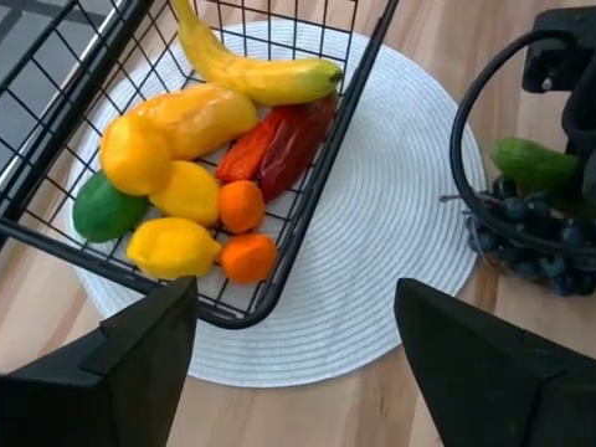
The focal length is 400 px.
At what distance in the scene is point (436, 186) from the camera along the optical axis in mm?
357

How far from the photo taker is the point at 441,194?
1.161 feet

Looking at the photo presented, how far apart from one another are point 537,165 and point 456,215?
69 millimetres

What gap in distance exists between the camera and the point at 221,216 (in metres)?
0.313

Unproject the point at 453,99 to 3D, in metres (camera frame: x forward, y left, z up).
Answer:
(0.397, -0.149, 0.119)

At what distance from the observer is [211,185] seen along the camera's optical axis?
1.031ft

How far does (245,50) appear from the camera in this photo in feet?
1.315

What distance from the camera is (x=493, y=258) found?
1.086 feet

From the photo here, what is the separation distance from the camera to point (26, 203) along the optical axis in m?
0.348

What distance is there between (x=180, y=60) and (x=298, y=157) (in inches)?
7.23

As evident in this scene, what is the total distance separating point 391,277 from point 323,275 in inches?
2.11

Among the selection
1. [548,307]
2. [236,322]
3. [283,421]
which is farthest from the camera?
[548,307]

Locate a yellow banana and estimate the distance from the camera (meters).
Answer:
(255,68), 0.340 meters

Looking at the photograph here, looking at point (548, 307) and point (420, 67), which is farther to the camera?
point (420, 67)

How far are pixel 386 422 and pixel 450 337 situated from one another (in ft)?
0.762

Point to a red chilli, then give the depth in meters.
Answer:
[284,137], 0.342 meters

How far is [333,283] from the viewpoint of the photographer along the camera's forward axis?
322mm

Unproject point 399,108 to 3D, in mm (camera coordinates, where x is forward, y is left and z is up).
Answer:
(392, -96, 110)

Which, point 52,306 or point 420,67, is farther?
point 420,67
